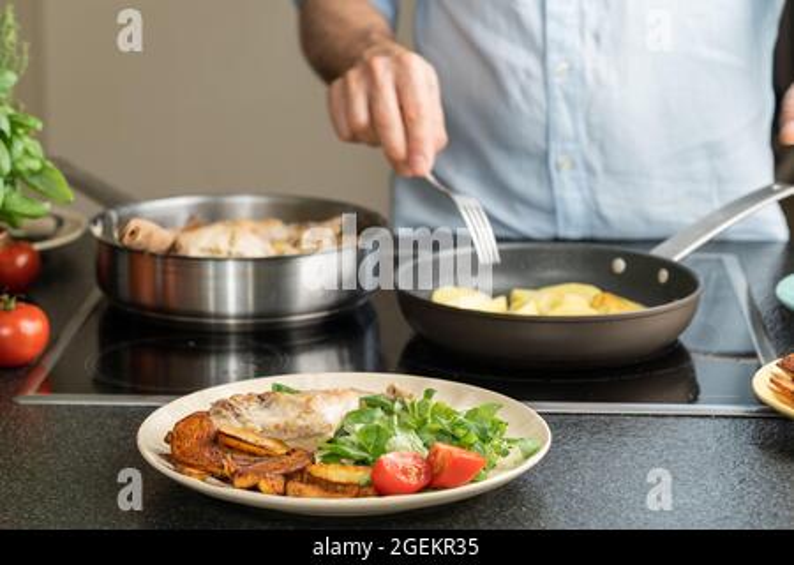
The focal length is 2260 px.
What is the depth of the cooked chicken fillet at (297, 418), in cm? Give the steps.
Edge pixels: (211, 404), (356, 408)
Actual size ≈ 10.8 cm
Size in pixels = √((356 − 211)² + (408 − 404)²) = 145 px
Distance from the camera = focal length × actual size / size in pixels = 2260 × 10.8 / 145 = 168.3 cm
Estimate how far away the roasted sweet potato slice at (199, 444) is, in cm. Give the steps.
Edge pixels: (204, 411), (204, 475)
Actual size ≈ 4.6 cm
Size in pixels = 475 − 411 = 64 px
Distance from the camera = focal length × actual size / size in pixels = 2260 × 4.6 / 64 = 162.4 cm
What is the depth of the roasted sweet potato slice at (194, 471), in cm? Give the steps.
Edge pixels: (173, 465), (210, 477)
Actual size ≈ 2.8 cm
Size in pixels = √((210 − 173)² + (477 − 465)²) = 39 px
Distance from the camera = focal length × actual size / size in pixels = 2260 × 2.8 / 39 = 162.3 cm
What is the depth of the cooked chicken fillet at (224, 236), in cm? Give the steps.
Edge pixels: (175, 239), (287, 238)
Actual size ≈ 10.3 cm
Size in pixels = √((287 − 175)² + (239 − 238)²) = 112 px
Distance from the camera = focal length × actual size / size in pixels = 2260 × 10.3 / 112 = 207.8 cm
